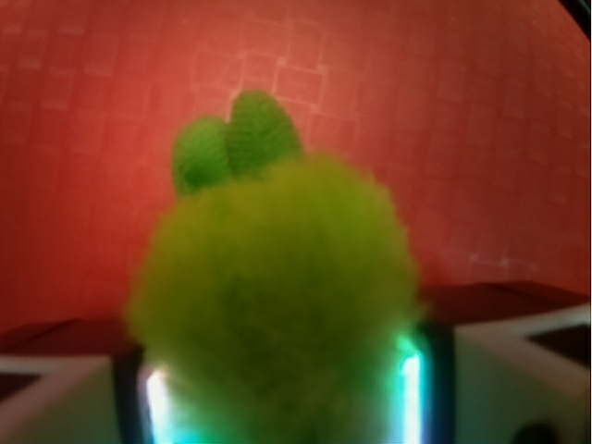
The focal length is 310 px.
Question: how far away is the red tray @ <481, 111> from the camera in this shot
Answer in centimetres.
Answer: 6.9 cm.

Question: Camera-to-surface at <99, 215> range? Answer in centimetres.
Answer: 6.0 cm.

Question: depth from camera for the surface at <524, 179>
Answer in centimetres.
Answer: 7.1 cm.

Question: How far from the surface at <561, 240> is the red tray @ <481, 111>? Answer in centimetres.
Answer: 4.1 cm.

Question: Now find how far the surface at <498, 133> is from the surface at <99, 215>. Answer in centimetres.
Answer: 9.1 cm.

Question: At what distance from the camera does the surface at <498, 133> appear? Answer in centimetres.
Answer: 6.9 cm.

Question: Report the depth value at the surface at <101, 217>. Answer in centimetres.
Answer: 6.0 cm.

